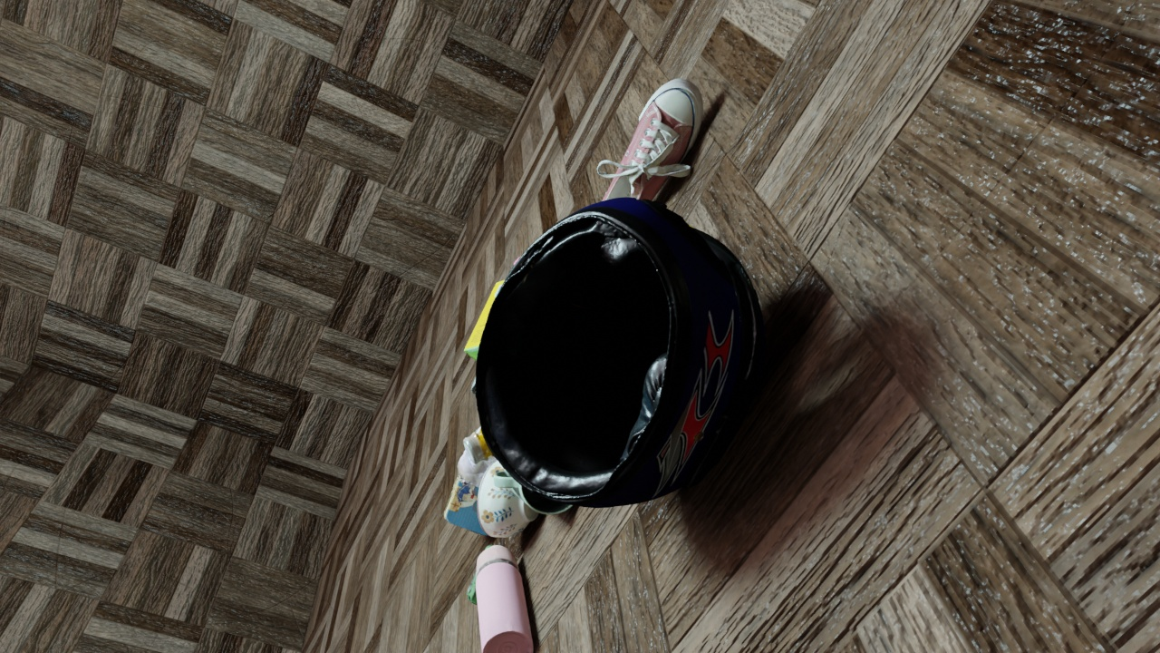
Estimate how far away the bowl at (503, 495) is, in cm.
121.4
